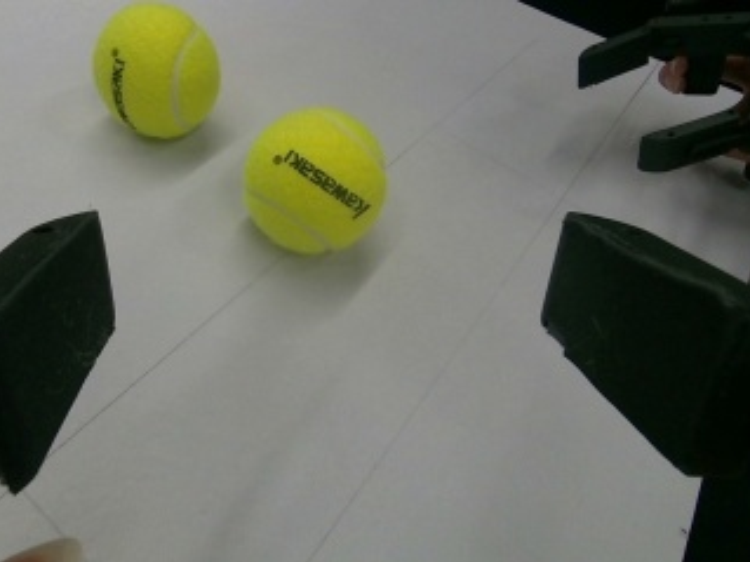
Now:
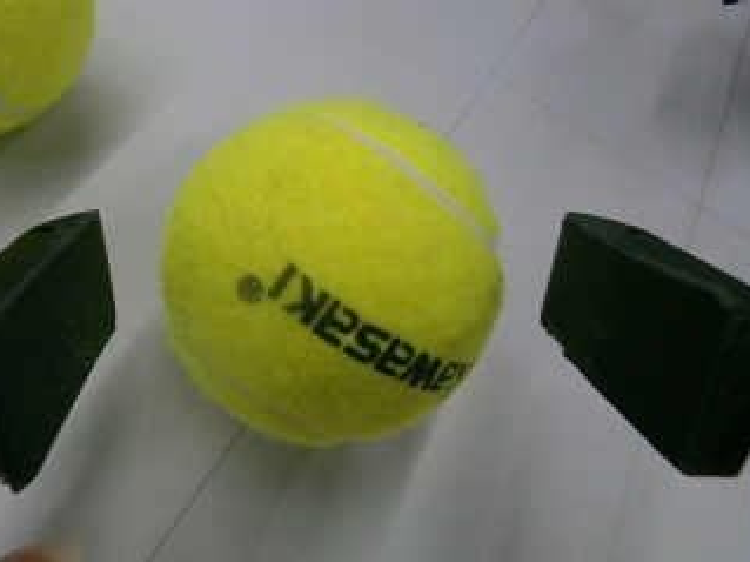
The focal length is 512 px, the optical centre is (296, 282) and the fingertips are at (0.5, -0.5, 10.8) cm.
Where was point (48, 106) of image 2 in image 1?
[195, 124]
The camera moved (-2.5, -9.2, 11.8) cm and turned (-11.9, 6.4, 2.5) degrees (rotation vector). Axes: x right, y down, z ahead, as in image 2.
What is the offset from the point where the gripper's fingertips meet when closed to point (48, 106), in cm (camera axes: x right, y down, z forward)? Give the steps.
Match in image 1: (195, 124)
Lens distortion: small
With the camera's turn undone = (195, 124) rotated by (11.9, -6.4, -2.5) degrees = (111, -3)
Disparity in y = -3 - 106 = -109 px
Pixels from centre = -3 - 282 = -285 px
Depth = (focal length × move down - pixels from centre × move ahead) / disparity = (512 × (-9.2) - (-285) × 11.8) / (-109) = (-4710.4 - (-3363)) / (-109) = -1347.4 / (-109) = 12.4 cm
Right of the camera = (x - centre x) × depth / focal length = (48 - 296) × 12.4 / 512 = -6.0 cm
Down from the camera = (y - centre y) × depth / focal length = (106 - 282) × 12.4 / 512 = -4.3 cm
From the fingertips = (right, down, depth) - fingertips = (-6.0, -4.3, 12.4) - (0.5, -0.5, 10.8) = (-6.5, -3.8, 1.6) cm
Would closing now pinch that exact spot? no
